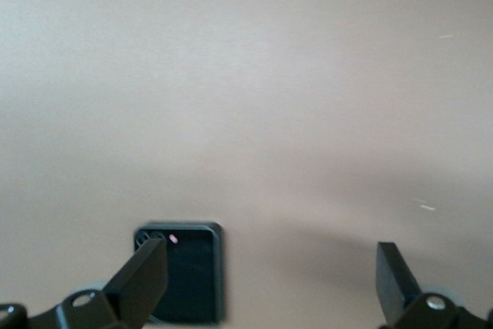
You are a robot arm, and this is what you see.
L/R offset from the gripper to the black phone	Left 7.8 cm
estimated depth of the black phone	30.0 cm
Image up/down needed from the tool axis for the black phone	Down
